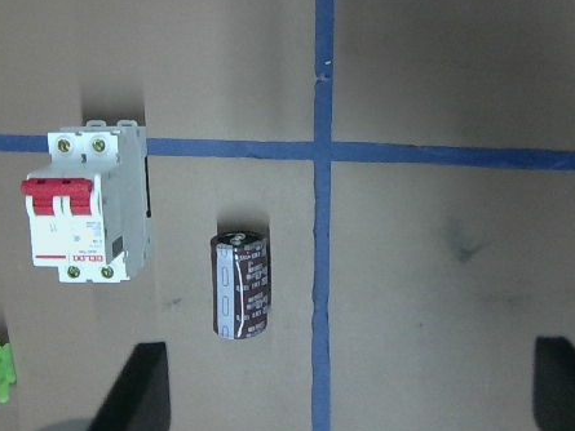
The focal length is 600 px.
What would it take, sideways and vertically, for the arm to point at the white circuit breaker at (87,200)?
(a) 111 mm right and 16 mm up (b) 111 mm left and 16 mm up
(b) 111 mm left and 16 mm up

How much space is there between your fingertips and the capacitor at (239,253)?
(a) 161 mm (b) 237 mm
(a) 161 mm

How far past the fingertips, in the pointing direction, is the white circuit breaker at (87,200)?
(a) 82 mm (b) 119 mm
(b) 119 mm

